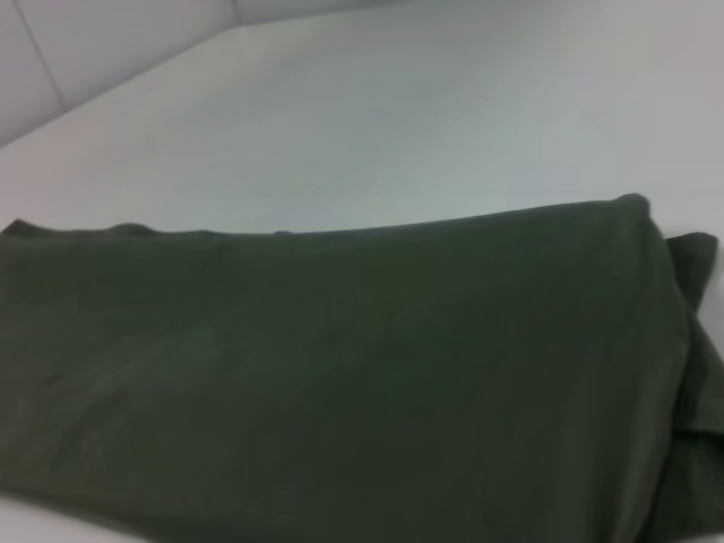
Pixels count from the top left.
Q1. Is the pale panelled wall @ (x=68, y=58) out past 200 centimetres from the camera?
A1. No.

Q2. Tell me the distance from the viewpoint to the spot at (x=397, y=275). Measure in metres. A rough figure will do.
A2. The camera is 0.38 metres from the spot at (x=397, y=275).

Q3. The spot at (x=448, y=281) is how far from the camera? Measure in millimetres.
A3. It's 361 millimetres away.

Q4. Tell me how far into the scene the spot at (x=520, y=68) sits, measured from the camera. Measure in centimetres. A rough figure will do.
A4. Roughly 65 centimetres from the viewpoint.

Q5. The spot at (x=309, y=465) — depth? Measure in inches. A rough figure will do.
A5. Estimated at 11 inches.

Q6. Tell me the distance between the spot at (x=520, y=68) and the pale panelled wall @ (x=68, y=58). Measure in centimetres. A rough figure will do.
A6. Approximately 67 centimetres.

